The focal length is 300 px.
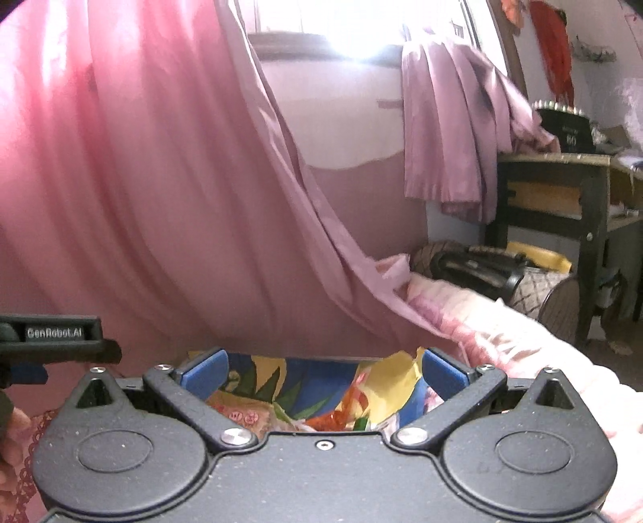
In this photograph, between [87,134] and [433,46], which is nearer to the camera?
[87,134]

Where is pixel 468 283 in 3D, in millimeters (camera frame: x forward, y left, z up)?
(472, -246, -9)

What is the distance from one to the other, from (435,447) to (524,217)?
737 mm

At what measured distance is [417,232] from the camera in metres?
0.672

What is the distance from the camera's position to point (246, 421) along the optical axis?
0.262 metres

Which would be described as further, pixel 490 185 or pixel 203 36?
pixel 490 185

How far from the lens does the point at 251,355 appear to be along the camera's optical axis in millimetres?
403

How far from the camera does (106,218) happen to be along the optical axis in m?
0.390

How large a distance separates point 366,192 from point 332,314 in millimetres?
297

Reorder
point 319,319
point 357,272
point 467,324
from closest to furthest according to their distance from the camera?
point 467,324 → point 357,272 → point 319,319

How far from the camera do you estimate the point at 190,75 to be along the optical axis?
0.363 m

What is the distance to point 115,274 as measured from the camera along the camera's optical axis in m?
0.406

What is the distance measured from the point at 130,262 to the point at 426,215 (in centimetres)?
62.3

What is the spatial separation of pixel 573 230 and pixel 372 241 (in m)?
0.452

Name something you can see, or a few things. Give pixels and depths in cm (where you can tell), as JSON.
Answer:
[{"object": "yellow-orange bag", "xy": [386, 386], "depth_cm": 33.0}, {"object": "pink packet", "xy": [241, 416]}, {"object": "black bag", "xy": [478, 266], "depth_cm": 47.8}, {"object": "dark wooden table", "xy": [563, 193], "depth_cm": 47.6}]

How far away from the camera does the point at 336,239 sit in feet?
1.370

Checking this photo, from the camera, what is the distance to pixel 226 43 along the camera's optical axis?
1.017 feet

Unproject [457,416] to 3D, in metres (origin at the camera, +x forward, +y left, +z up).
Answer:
(0.062, -0.032, -0.033)
